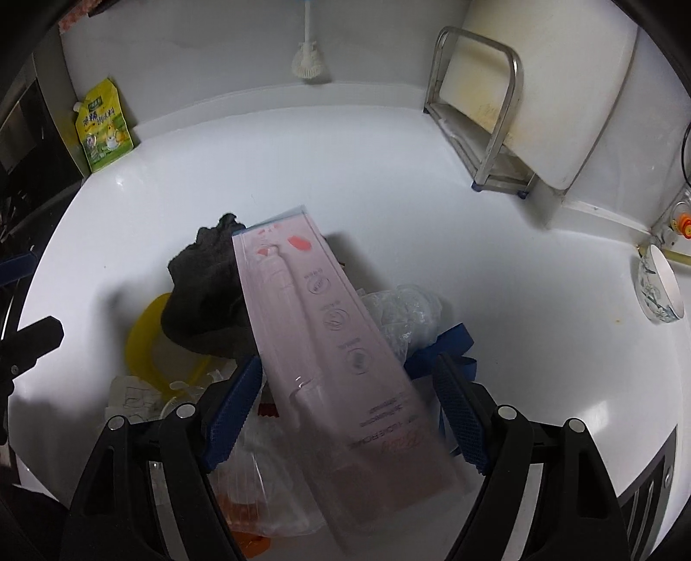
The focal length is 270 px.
Q: Give me the width of the long pink toothbrush box, please. Tell me briefly.
A: It measures about 55 mm.
Q: Give me the depth of the yellow plastic lid. Tell me briefly.
A: Depth: 159 mm.
Q: Need depth of the dark grey cloth from the camera. Tell me briefly.
A: Its depth is about 135 mm.
